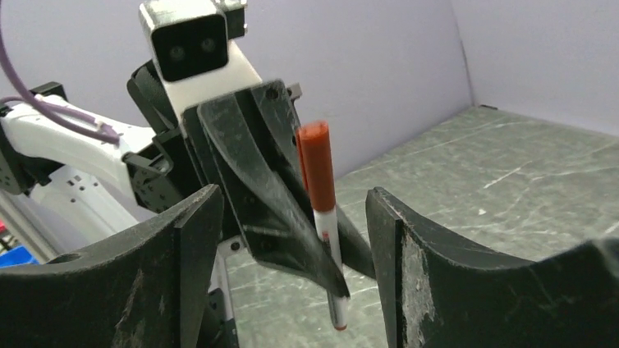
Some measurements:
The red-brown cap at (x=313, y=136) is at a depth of 13.3 centimetres.
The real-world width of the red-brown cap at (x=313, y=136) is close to 1.2 centimetres.
